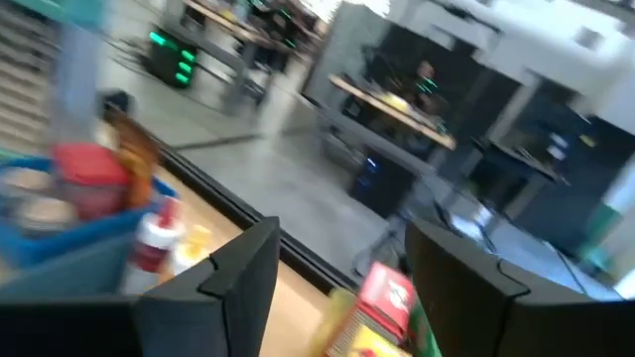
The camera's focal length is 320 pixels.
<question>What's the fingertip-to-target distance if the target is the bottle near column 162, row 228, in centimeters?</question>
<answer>20.0cm, roughly.</answer>
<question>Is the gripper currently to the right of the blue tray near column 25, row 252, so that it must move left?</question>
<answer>yes</answer>
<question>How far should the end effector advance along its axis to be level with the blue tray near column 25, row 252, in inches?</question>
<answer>4.4in forward.</answer>
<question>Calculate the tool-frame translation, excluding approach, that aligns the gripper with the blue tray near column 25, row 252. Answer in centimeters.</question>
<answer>It's 23.3cm left and 8.5cm down in the gripper's frame.</answer>
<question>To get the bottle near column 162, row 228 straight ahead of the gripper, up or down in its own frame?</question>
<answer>For pointing at the bottle near column 162, row 228, the required vertical shift in gripper coordinates is down.</answer>
